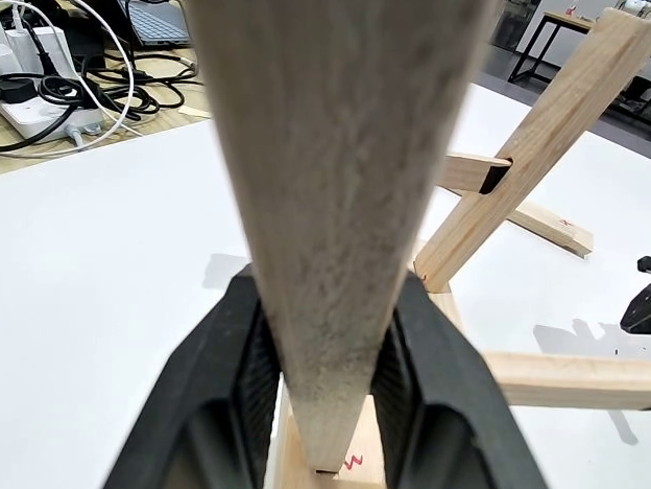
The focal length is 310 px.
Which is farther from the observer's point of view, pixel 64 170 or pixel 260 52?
pixel 64 170

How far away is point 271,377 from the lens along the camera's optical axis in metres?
0.07

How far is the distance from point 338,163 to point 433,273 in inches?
9.85

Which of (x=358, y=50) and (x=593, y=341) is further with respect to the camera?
(x=593, y=341)

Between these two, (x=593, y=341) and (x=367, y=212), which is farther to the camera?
(x=593, y=341)

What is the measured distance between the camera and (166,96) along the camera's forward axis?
0.51 metres

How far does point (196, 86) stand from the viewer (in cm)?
55.4

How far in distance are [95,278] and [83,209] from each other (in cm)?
8.9

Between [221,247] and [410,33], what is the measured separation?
28.9 cm

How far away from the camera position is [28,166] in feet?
1.08

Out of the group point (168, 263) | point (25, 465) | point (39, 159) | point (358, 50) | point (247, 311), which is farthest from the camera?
point (39, 159)

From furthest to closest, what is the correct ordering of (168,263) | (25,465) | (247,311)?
1. (168,263)
2. (25,465)
3. (247,311)

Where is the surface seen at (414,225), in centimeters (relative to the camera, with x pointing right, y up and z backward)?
(1.3, 0.3, -4.7)

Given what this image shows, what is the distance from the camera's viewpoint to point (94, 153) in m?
0.36

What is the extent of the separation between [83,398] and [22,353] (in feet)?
0.18

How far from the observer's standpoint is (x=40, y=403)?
18.8 cm

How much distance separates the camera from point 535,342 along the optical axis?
0.29 metres

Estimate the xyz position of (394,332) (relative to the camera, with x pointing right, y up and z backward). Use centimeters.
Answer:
(1.3, -1.7, -6.1)

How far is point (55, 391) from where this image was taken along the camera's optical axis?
194 millimetres

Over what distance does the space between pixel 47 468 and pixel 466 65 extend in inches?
10.11

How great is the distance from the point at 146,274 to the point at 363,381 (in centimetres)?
24.9

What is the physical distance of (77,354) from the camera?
21.2cm

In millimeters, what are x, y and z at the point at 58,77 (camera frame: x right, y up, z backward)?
(-312, 195, -372)
